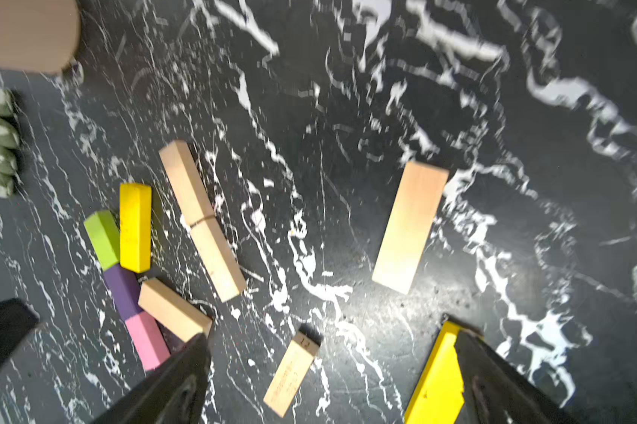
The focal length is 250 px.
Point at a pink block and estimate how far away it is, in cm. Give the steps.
Location: (144, 331)
Endpoints: (134, 345), (161, 334)
Span in the image = sqrt((161 - 134)**2 + (345 - 334)**2) = 29 px
True span ~ 3.5 cm
Distance from the camera = focal length * true span / span in the image = 250 * 3.5 / 29 = 30.2 cm
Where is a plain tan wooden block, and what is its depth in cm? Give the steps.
Location: (422, 184)
Endpoints: (388, 286), (428, 165)
Span in the image = sqrt((428 - 388)**2 + (286 - 165)**2) = 127 px
True span ~ 9.1 cm
Distance from the camera = focal length * true span / span in the image = 250 * 9.1 / 127 = 17.9 cm
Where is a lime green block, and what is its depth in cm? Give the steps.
Location: (102, 229)
Endpoints: (95, 213), (116, 264)
Span in the image = sqrt((116 - 95)**2 + (264 - 213)**2) = 55 px
True span ~ 6.2 cm
Distance from the camera = focal length * true span / span in the image = 250 * 6.2 / 55 = 28.2 cm
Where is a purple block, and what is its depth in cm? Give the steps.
Location: (121, 282)
Endpoints: (114, 265), (135, 314)
Span in the image = sqrt((135 - 114)**2 + (314 - 265)**2) = 53 px
True span ~ 6.0 cm
Distance from the camera = focal length * true span / span in the image = 250 * 6.0 / 53 = 28.3 cm
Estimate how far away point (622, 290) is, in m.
0.16
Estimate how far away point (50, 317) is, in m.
0.39
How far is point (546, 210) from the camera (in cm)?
17.0
